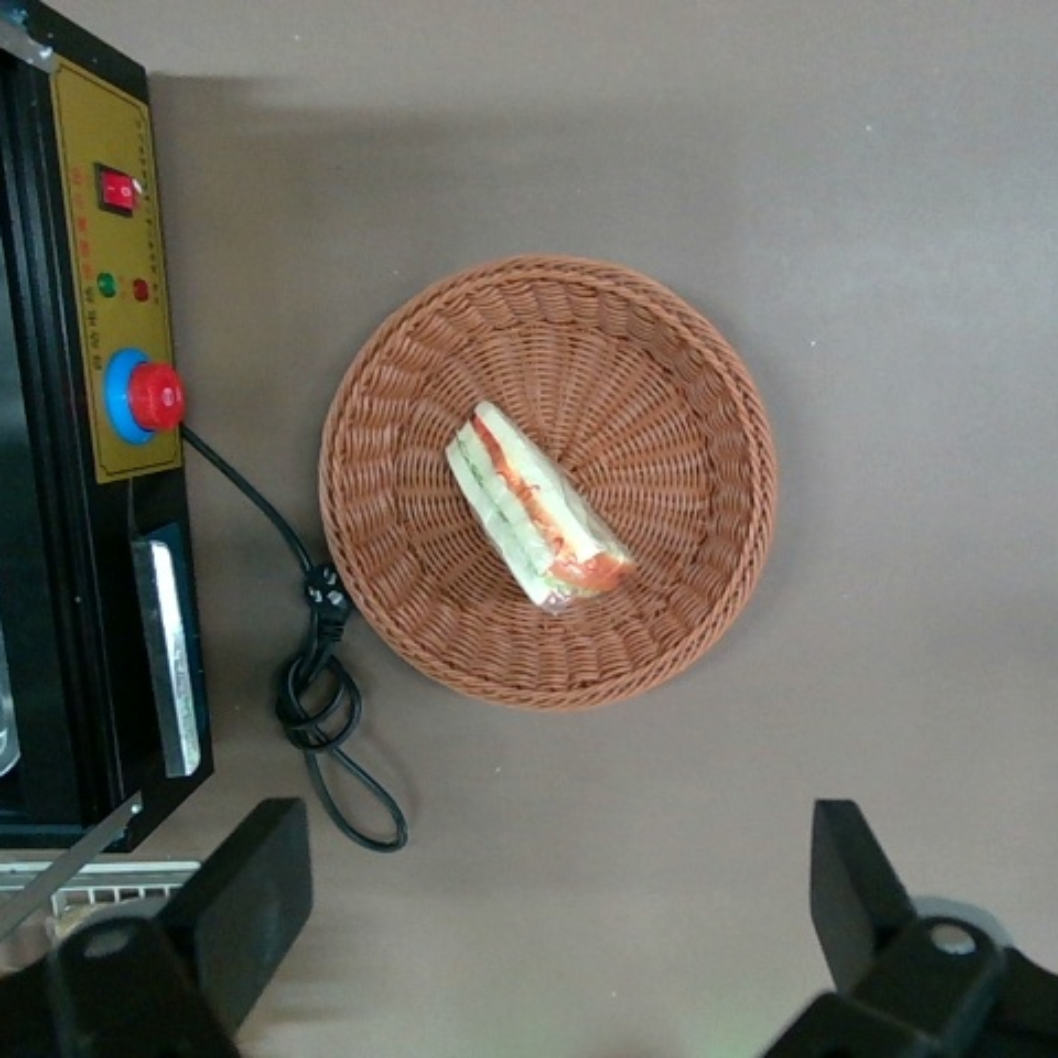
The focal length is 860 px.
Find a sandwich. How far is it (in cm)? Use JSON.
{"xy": [538, 510], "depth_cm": 50.2}
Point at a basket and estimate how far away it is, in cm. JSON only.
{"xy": [671, 353], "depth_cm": 55.1}
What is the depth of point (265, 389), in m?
0.589
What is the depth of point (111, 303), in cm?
49.6
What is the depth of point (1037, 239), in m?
0.569
